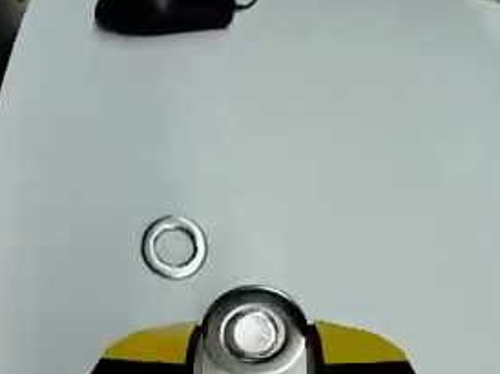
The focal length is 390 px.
The washer is approximately 4 centimeters in width.
Seen from the camera, the washer lies at a depth of 21 centimeters.
